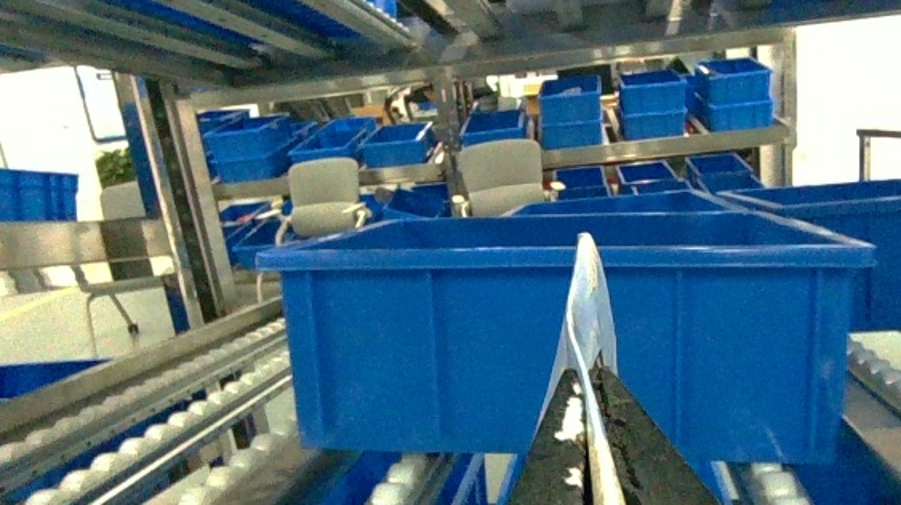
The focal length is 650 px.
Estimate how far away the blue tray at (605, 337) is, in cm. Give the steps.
Real size ≈ 43.9 cm
Opposite edges: (290, 337), (845, 337)
Size in the image = 845 − 290 = 555 px
Distance from the camera = focal length × real size ÷ size in the image = 650 × 43.9 ÷ 555 = 51.4 cm
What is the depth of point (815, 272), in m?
0.468
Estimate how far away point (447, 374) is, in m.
0.523
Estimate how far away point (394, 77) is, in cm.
121.7
